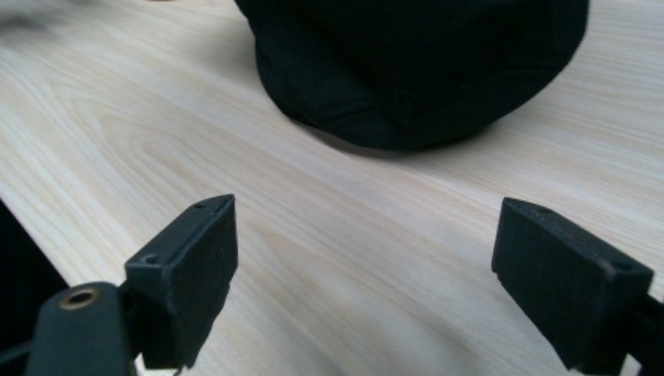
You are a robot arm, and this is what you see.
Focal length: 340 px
Give me the depth of the hat at pixel (415, 71). Report lengths in centimeters. Number only.
13
Please determine how far apart the spot at (483, 148) and the spot at (75, 82) are. Report lengths in centimeters. Number only.
30
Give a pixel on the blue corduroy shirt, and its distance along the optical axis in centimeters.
not in the image
